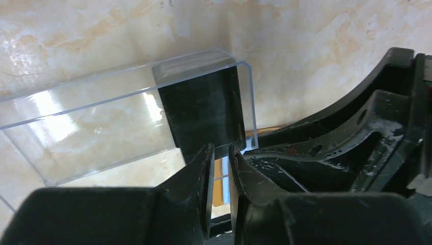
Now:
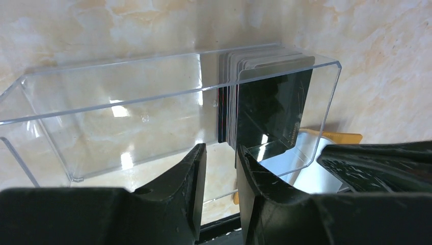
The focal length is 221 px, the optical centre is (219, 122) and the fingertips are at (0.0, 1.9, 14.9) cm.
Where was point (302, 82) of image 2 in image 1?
[231, 84]
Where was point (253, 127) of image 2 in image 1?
[192, 128]
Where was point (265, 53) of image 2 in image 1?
[193, 60]
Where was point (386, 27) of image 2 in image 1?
[350, 13]
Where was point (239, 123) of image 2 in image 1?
[174, 126]
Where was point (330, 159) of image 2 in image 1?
[247, 157]
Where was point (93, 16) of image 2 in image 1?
[30, 51]
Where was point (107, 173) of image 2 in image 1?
[77, 179]
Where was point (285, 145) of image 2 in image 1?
[237, 145]
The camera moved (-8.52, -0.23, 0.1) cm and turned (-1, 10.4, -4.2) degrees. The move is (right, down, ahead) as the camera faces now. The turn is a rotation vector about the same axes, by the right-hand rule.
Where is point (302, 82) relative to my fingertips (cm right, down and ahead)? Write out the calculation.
Match in image 1: (231, 84)
Lens distortion: small
Corrected for the turn = (231, 84) rotated by (1, -10.4, 4.2) degrees = (194, 79)
Parallax in x = 194 - 302 = -108 px
Pixels from centre = 194 - 219 = -25 px
Depth = (focal length · move right - pixels from centre · move ahead) / parallax = (221 · (-8.52) - (-25) · 0.1) / (-108) = (-1882.92 - (-2.5)) / (-108) = -1880.42 / (-108) = 17.4 cm
Right of the camera = (x - centre x) · depth / focal length = (302 - 219) · 17.4 / 221 = 6.5 cm
Down from the camera = (y - centre y) · depth / focal length = (82 - 122) · 17.4 / 221 = -3.1 cm
Offset = (right, down, depth) - fingertips = (6.5, -3.1, 17.4) - (0.0, 1.9, 14.9) = (6.5, -5.0, 2.5) cm
Between the fingers? no
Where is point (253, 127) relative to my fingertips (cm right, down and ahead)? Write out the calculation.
Match in image 1: (192, 128)
Lens distortion: small
Corrected for the turn = (192, 128) rotated by (1, -10.4, 4.2) degrees = (150, 121)
Parallax in x = 150 - 253 = -103 px
Pixels from centre = 150 - 219 = -69 px
Depth = (focal length · move right - pixels from centre · move ahead) / parallax = (221 · (-8.52) - (-69) · 0.1) / (-103) = (-1882.92 - (-6.9)) / (-103) = -1876.02 / (-103) = 18.2 cm
Right of the camera = (x - centre x) · depth / focal length = (253 - 219) · 18.2 / 221 = 2.8 cm
Down from the camera = (y - centre y) · depth / focal length = (127 - 122) · 18.2 / 221 = 0.4 cm
Offset = (right, down, depth) - fingertips = (2.8, 0.4, 18.2) - (0.0, 1.9, 14.9) = (2.8, -1.5, 3.3) cm
Between the fingers? no
